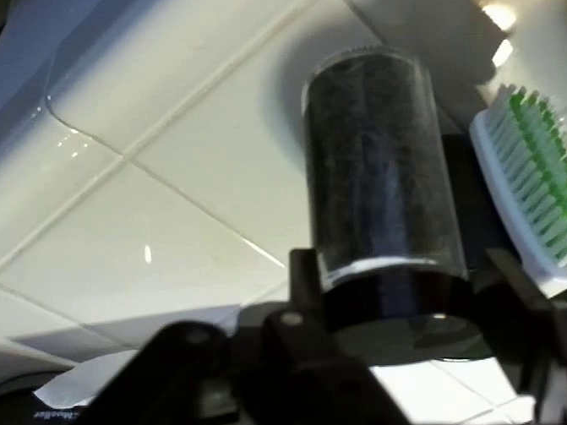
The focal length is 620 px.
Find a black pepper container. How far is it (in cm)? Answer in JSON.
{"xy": [384, 215], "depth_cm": 16.9}
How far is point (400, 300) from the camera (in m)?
0.157
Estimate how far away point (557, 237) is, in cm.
26.3
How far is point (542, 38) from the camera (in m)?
0.327
